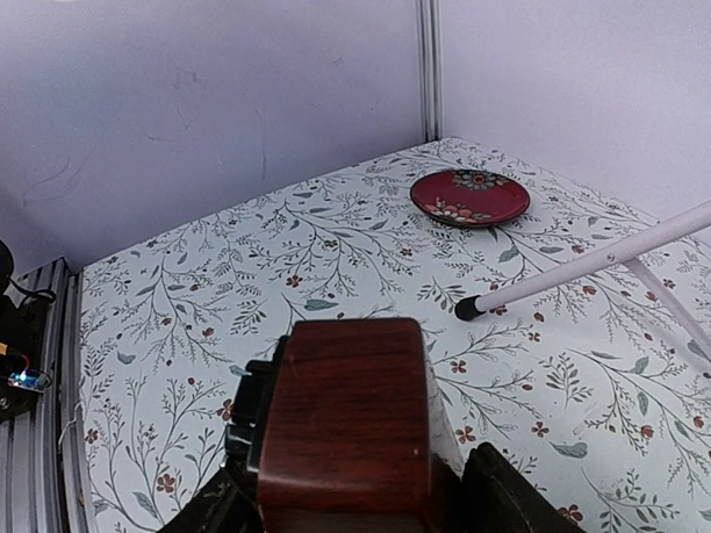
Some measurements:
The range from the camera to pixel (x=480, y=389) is 0.280m.
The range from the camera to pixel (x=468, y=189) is 0.530m.
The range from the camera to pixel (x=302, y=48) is 0.576m.
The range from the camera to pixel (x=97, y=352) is 0.343m.
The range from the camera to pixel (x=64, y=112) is 0.430m.
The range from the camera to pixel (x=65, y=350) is 0.350m.
